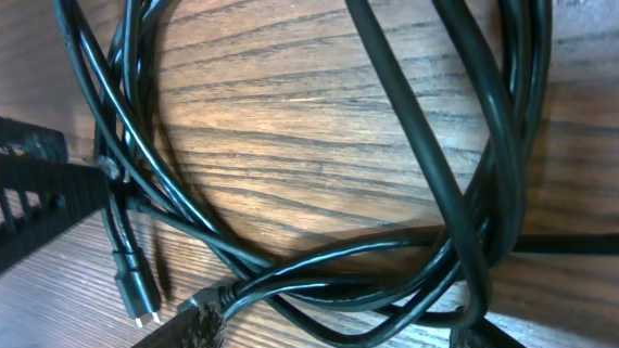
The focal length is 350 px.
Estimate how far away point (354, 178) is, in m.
0.109
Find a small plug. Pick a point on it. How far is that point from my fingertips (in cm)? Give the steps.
Where the fingertips would meet: at (338, 322), depth ~ 9.5 cm
Small plug: at (136, 282), depth ~ 15.7 cm
Ahead = object depth - fingertip depth = 15.7 - 9.5 = 6.2 cm
Right of the fingertips ~ -9.1 cm
Down from the fingertips ~ 0.5 cm
Straight-line distance = sqrt(ahead**2 + right**2 + down**2) = sqrt(6.2**2 + (-9.1)**2 + 0.5**2) = 11.0 cm
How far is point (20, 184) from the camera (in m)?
0.108
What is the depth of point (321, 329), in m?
0.126
